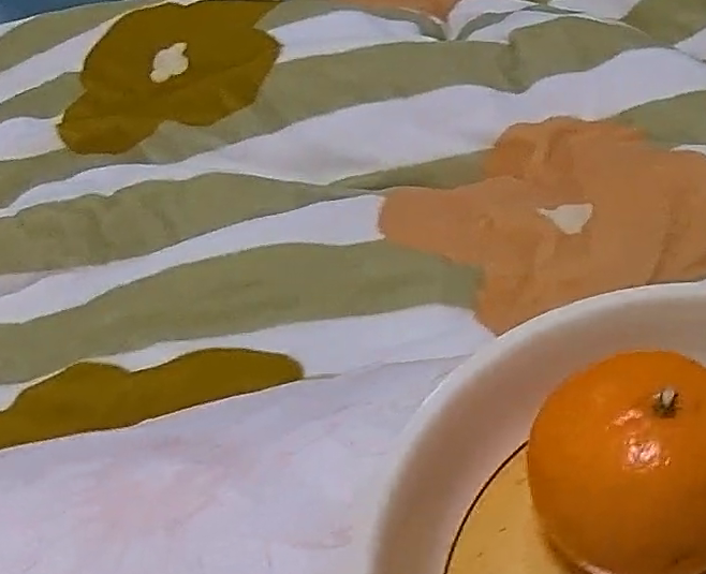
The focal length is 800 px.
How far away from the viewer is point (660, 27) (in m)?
0.852

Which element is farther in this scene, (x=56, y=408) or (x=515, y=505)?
(x=56, y=408)

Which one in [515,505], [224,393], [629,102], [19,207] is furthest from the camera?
[19,207]

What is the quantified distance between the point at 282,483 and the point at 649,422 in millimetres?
118

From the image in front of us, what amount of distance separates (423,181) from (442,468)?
1.556ft

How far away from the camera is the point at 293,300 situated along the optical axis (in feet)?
1.877

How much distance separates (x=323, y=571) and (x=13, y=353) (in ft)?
1.597

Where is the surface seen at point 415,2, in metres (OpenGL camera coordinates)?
(0.063, 0.345, -0.926)

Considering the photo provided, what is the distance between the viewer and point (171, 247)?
649 millimetres

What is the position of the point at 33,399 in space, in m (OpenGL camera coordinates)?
(-0.246, -0.074, -0.576)

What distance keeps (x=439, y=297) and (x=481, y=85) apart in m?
0.254

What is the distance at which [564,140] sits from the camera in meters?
0.663

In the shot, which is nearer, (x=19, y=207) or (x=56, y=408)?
(x=56, y=408)

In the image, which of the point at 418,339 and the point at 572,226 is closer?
the point at 418,339

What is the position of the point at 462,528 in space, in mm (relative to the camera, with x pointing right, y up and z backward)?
(30, -66, -212)

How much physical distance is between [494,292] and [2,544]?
1.267 feet

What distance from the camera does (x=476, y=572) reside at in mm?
203

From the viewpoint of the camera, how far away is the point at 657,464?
172 millimetres

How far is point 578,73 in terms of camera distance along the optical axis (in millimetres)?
706

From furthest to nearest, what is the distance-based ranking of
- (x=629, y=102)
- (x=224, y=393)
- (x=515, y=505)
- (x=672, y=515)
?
(x=629, y=102), (x=224, y=393), (x=515, y=505), (x=672, y=515)

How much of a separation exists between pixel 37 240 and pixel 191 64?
24.8cm

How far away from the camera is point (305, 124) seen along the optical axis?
0.716 meters

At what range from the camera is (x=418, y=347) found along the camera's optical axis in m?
0.525
